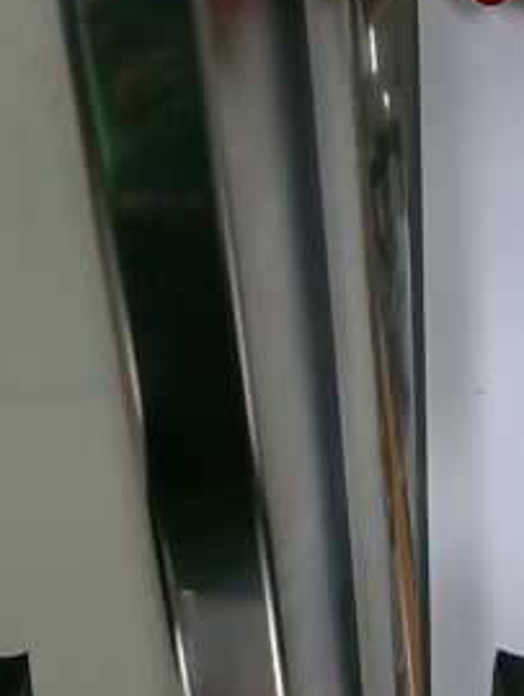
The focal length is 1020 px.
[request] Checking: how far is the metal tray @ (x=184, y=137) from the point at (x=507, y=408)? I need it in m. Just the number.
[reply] 0.061
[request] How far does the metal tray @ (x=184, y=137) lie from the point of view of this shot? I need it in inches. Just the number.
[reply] 3.0
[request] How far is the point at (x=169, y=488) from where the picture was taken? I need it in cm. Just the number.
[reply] 9.3
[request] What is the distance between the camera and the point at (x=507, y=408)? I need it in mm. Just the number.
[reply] 122
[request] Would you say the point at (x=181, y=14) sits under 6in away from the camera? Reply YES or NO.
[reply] YES
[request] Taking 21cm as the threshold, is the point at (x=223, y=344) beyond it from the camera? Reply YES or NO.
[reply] NO
